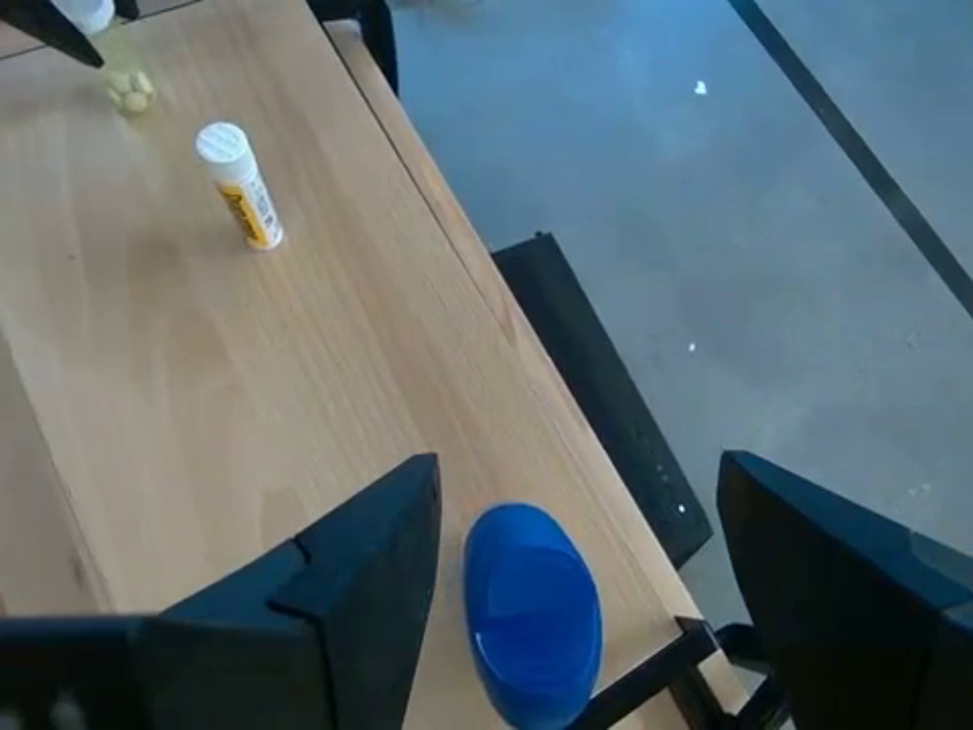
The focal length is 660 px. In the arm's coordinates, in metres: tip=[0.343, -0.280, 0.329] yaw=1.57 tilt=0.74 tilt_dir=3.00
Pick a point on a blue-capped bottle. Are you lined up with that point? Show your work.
Blue-capped bottle: at (536, 607)
Where the gripper would land if lowered vertically: (519, 542)
Gap right in the picture ~ 0.005 m
Gap up in the picture ~ -0.018 m
Picture right, in the arm's axes = (cos(yaw), sin(yaw)) = (cos(1.57), sin(1.57)) = (0.001, 1.000)
Picture up, in the arm's axes = (-sin(yaw), cos(yaw)) = (-1.000, 0.001)
Move = gap right * picture right + gap up * picture up = 0.005 * (0.001, 1.000) + (-0.018) * (-1.000, 0.001) = (0.018, 0.005) m
Target = tip + move = (0.343, -0.280) + (0.018, 0.005) = (0.361, -0.275) m
Length of the move = sqrt(0.018**2 + 0.005**2) = 0.019 m
Lined up (within 0.02 m)? 0.019 < 0.02, so yes
